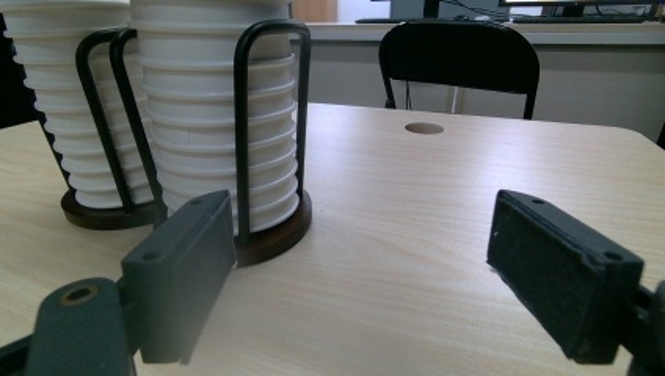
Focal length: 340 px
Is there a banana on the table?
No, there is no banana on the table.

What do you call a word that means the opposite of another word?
A word with the opposite meaning is called an antonym.

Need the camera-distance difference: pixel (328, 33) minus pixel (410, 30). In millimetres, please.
595 millimeters

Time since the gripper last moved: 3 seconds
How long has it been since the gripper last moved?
3 seconds

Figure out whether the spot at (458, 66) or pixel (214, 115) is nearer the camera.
pixel (214, 115)

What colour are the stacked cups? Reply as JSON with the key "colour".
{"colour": "white"}

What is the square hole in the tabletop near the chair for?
The hole is round, not square; its purpose isn't shown.

